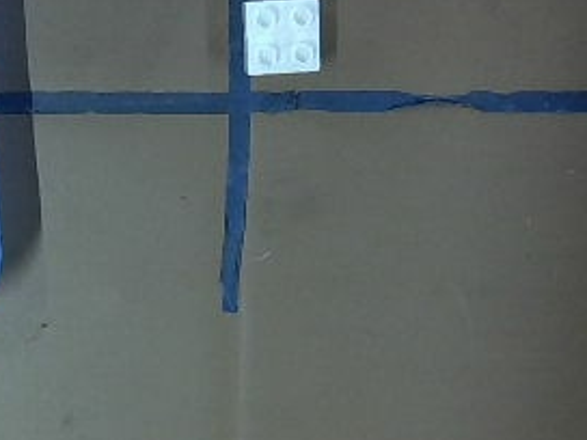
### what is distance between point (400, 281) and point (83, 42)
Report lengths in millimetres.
190 mm

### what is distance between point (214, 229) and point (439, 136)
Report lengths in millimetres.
113 mm

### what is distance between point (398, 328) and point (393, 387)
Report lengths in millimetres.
30 mm

